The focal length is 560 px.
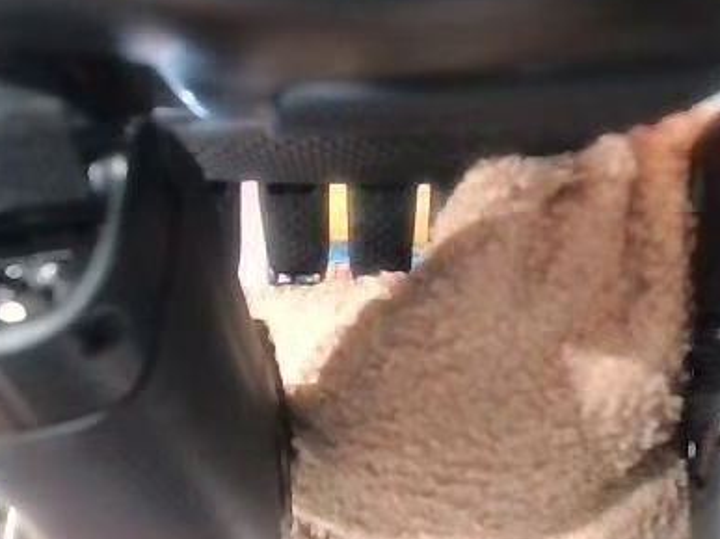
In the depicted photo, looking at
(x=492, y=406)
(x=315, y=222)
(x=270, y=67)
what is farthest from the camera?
(x=315, y=222)

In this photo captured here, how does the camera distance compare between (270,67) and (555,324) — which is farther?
(555,324)

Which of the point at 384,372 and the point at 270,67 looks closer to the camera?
the point at 270,67

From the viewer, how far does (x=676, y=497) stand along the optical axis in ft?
0.294

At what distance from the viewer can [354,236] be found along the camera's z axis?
117mm

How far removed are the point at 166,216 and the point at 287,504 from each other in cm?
5.0

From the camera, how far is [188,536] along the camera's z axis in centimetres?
7.9

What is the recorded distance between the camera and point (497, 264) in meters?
0.085

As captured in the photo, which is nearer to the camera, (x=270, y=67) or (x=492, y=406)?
(x=270, y=67)

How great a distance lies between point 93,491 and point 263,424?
0.024m

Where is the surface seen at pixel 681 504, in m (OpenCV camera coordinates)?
(0.051, 0.038, 0.090)

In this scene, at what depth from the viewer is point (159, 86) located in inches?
2.43

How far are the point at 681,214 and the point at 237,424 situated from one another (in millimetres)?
72

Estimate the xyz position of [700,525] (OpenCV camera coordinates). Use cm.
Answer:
(5.0, 3.8, 8.2)

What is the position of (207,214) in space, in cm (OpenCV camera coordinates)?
(-1.9, -0.7, 6.8)

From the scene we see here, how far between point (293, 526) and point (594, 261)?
62 millimetres

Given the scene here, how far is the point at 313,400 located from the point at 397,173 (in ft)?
0.121

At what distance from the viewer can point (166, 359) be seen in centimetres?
6.3

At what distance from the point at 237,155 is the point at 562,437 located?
6.2 centimetres

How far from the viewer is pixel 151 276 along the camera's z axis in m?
0.059

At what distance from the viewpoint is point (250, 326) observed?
0.080m

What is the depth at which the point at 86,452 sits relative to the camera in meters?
0.063

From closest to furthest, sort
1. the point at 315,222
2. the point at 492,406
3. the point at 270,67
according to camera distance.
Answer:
the point at 270,67 < the point at 492,406 < the point at 315,222
